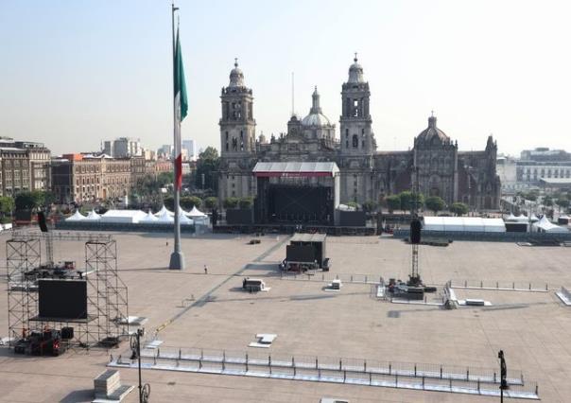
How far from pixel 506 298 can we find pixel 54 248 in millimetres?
57229

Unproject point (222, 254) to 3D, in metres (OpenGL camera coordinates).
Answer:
(-7.84, -6.54, -71.12)

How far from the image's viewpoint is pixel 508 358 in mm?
33312

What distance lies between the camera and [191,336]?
3722 centimetres

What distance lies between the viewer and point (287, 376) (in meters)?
30.5

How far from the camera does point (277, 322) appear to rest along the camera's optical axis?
4056cm

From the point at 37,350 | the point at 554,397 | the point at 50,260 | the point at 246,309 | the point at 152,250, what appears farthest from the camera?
the point at 152,250

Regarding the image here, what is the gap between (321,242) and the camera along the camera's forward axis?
61031 mm

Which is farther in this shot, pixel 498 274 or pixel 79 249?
pixel 79 249

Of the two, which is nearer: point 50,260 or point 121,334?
point 121,334

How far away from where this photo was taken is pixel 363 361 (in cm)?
3247

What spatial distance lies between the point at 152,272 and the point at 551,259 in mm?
45925

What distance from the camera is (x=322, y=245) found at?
61.3 meters

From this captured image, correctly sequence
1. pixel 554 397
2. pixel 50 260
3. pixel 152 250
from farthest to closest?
pixel 152 250 > pixel 50 260 > pixel 554 397

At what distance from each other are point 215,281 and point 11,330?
19997 mm

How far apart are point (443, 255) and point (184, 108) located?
119ft

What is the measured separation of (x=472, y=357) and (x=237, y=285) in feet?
81.1

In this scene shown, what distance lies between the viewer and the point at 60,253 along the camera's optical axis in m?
72.4

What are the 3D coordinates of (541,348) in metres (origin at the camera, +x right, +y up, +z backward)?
(15.59, -8.96, -34.78)

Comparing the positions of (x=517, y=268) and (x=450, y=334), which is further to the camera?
(x=517, y=268)

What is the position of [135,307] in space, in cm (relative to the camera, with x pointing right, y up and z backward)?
(-1166, -828, -4441)

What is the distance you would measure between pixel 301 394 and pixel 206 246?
50877 mm

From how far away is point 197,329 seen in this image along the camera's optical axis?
3872cm
